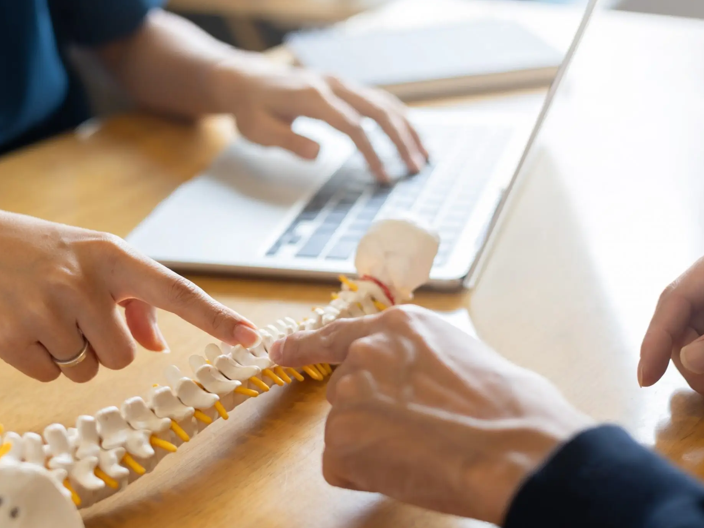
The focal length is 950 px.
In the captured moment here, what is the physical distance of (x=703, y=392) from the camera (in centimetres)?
70

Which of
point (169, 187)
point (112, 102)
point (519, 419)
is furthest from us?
point (112, 102)

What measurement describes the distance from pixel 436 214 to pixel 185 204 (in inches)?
10.4

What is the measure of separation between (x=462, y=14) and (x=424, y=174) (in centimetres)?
70

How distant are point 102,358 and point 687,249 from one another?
55cm

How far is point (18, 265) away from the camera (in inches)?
26.3

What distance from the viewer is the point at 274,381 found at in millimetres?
690

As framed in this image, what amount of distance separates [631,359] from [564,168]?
0.39m

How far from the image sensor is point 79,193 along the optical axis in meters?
1.07

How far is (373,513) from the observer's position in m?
0.59

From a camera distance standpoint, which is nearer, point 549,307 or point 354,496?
point 354,496

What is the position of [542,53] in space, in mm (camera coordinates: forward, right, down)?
(1363, 267, -297)

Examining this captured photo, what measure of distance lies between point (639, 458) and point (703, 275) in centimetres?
27

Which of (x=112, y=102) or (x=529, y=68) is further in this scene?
(x=112, y=102)

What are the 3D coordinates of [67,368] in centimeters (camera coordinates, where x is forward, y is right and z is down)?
(68, -21, 8)

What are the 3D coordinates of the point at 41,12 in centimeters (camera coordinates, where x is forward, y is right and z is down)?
(119, -39, -32)

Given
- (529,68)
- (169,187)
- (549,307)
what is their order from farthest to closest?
(529,68) → (169,187) → (549,307)

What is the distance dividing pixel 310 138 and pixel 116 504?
614 millimetres

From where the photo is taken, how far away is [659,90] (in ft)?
4.31

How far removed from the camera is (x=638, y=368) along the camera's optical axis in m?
0.72

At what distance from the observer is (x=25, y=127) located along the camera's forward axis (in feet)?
4.06

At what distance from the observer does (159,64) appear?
50.6 inches
